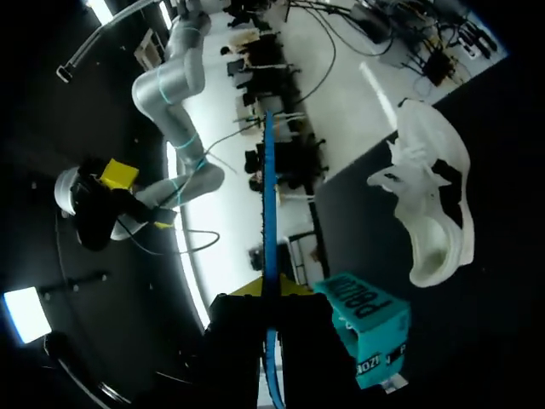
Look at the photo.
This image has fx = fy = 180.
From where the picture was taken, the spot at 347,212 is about 61 cm away.
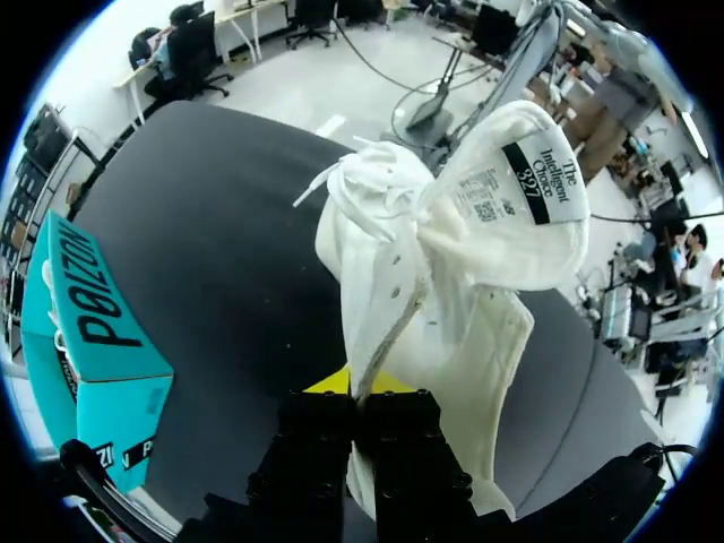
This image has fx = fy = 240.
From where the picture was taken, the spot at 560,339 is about 27 cm away.
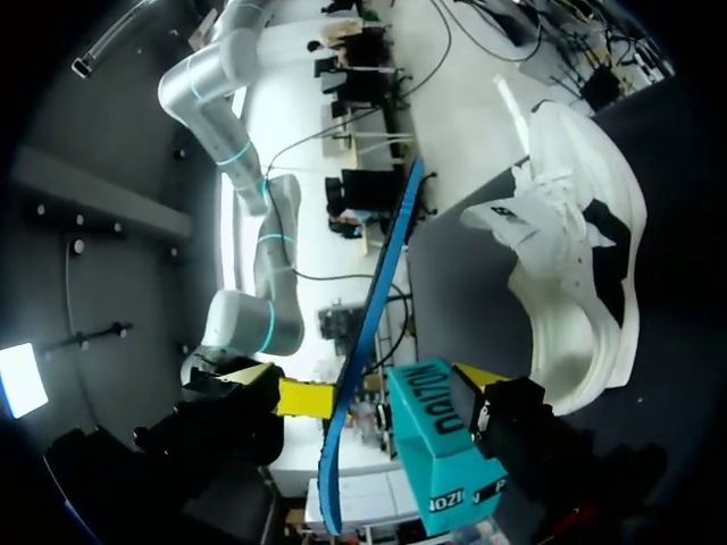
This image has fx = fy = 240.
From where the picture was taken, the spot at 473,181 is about 158 cm away.
